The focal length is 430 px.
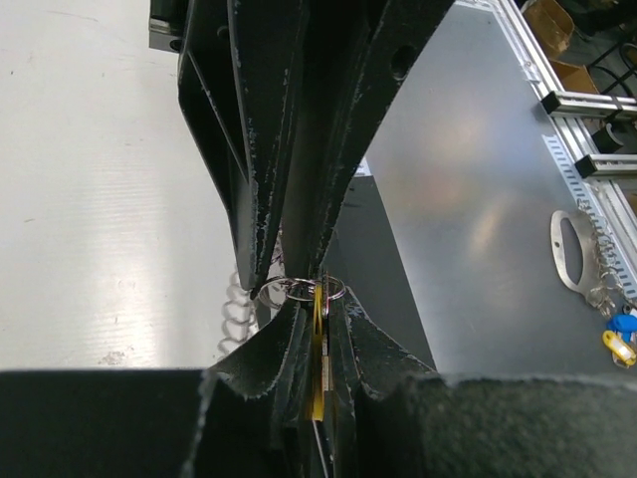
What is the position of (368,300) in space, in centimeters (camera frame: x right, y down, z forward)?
(4.9, 6.0, 42.3)

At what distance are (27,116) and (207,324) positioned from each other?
0.806ft

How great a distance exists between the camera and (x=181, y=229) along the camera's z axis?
390mm

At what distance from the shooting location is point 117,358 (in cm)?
32.6

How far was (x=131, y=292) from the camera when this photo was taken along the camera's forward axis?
1.153ft

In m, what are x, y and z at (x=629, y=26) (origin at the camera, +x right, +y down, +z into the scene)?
(1.943, -1.327, 2.624)

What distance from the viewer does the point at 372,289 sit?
430 mm

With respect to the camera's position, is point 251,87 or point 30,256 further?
point 30,256

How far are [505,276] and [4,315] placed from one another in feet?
1.588

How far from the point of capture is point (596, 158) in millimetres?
639

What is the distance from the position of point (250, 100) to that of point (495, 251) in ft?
1.509

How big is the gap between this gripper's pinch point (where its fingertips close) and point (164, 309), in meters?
0.244

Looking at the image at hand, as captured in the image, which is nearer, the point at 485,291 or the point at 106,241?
the point at 106,241

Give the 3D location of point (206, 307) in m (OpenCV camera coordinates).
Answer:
(-0.094, 0.058, 0.367)

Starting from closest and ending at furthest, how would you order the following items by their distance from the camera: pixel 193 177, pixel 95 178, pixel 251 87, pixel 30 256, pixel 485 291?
pixel 251 87 < pixel 30 256 < pixel 95 178 < pixel 193 177 < pixel 485 291

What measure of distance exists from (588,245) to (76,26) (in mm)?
672

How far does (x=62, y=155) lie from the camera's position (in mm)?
381

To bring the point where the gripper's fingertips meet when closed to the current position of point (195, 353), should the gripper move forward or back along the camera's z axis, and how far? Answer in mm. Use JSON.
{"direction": "forward", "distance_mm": 198}

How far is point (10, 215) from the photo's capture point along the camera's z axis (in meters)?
0.344

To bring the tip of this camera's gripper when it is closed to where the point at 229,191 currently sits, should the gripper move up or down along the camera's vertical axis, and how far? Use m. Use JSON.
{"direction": "up", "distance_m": 0.037}

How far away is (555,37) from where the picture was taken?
2073 millimetres

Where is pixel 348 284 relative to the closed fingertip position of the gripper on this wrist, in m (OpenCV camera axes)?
(0.027, 0.025, 0.274)

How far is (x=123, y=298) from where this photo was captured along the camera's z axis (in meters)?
0.347

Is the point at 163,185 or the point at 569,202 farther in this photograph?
the point at 569,202

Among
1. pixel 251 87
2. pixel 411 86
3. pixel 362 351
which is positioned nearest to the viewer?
pixel 362 351

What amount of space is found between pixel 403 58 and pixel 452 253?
0.389 m
